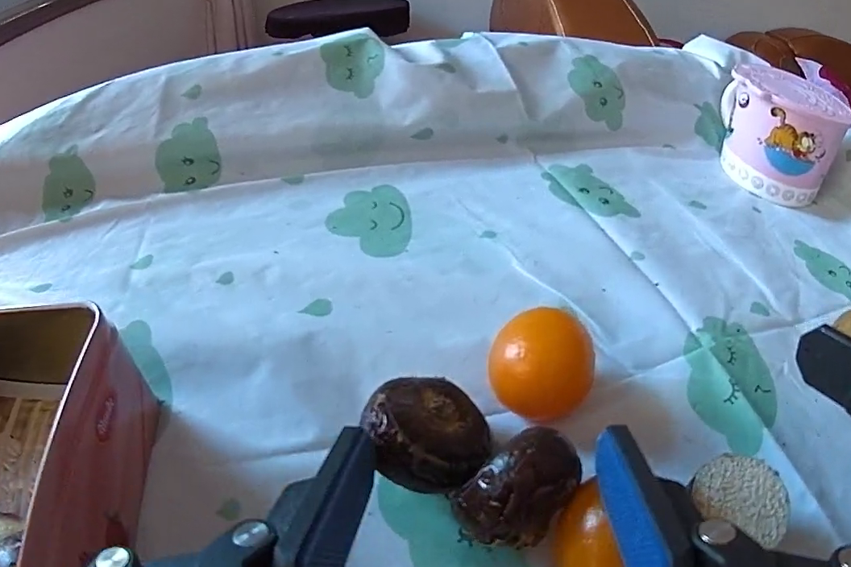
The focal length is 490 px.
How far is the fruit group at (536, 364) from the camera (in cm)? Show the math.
True span ~ 3.5 cm
Opposite edges: (487, 364), (594, 364)
Apparent span = 594 - 487 = 107 px
Depth = focal length * true span / apparent span = 490 * 3.5 / 107 = 16.0 cm
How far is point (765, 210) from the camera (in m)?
0.31
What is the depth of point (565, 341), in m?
0.16
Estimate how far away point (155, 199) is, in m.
0.24
